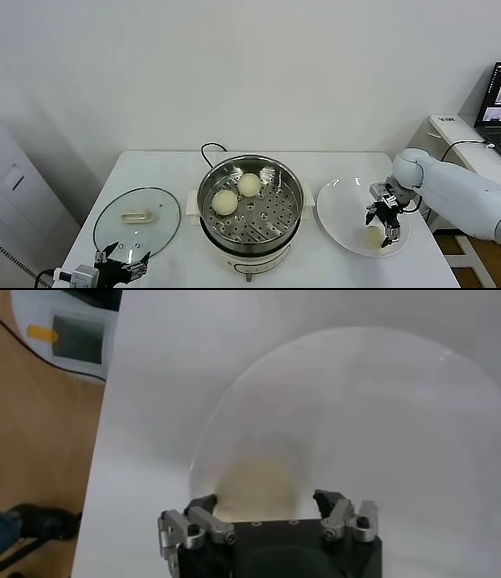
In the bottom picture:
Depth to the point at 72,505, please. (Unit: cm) Roughly 102.2 cm.
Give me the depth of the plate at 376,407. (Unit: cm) Roughly 25.0 cm.
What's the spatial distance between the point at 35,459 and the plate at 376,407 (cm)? Roughly 125.6 cm.
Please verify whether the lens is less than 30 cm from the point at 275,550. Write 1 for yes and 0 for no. 1
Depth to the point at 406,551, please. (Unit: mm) Roughly 254 mm.
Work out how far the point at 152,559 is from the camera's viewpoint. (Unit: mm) Roughly 264 mm.
